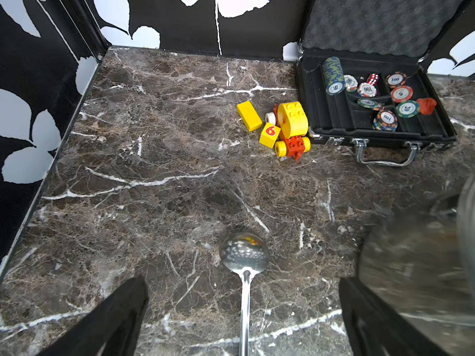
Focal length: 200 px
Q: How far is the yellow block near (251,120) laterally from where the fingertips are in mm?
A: right by 19
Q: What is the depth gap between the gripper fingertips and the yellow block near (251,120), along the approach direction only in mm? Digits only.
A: 333
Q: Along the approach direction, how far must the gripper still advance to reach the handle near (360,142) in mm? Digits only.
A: 290
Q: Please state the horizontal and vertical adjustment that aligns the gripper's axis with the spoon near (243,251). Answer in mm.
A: right by 3 and down by 126
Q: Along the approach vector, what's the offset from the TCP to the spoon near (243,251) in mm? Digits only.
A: 137
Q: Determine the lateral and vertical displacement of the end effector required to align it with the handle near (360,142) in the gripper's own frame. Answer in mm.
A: right by 219 and down by 33
